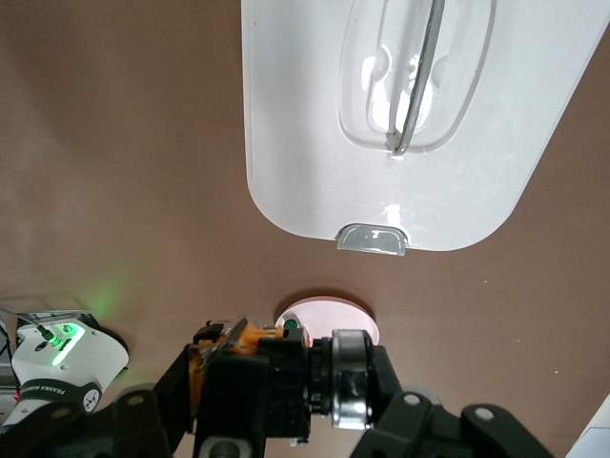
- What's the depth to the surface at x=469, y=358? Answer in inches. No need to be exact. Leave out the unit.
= 27
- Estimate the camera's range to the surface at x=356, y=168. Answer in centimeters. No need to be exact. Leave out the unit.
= 30
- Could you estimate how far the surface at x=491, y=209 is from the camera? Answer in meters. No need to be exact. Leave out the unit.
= 0.32
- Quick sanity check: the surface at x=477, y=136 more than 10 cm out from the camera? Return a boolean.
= True
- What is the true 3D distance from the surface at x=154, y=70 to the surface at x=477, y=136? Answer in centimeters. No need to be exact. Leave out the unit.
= 35
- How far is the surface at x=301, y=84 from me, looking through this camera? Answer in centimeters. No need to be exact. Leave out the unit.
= 27
